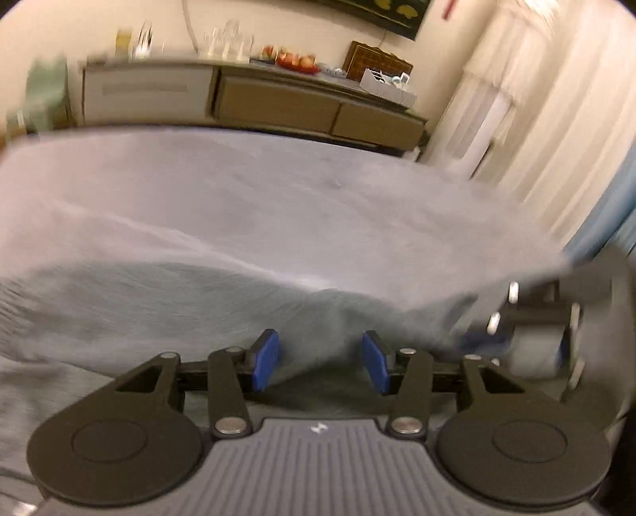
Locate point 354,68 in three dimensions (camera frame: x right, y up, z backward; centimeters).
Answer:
(20.2, 116.9, -143.6)

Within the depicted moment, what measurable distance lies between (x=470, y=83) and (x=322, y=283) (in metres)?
1.906

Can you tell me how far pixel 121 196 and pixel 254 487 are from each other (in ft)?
0.992

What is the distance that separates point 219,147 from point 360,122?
3.919 ft

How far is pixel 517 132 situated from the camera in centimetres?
149.4

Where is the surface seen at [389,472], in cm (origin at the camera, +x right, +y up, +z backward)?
(1.4, -4.1, -4.8)

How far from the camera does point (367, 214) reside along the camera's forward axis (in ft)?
1.182

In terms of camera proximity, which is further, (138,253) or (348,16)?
(348,16)

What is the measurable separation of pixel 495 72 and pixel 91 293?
2039mm

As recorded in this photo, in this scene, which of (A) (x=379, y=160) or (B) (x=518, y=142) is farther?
(B) (x=518, y=142)

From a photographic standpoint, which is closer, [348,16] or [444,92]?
[348,16]

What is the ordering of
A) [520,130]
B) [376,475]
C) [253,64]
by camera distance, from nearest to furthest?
[376,475] < [253,64] < [520,130]

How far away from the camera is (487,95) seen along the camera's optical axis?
138.6 centimetres

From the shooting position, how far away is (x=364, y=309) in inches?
6.70

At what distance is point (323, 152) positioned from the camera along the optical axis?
1.511ft

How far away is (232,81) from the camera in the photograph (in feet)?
3.400

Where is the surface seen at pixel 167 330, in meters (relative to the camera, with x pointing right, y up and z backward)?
(-0.097, -0.040, -0.170)

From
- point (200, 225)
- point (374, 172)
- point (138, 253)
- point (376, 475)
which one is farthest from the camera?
point (374, 172)

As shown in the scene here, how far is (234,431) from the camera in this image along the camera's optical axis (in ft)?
0.192

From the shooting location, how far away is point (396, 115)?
54.51 inches

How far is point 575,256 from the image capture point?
1.246m

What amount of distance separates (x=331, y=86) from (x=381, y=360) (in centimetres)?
141.7

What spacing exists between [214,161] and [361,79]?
1.508m
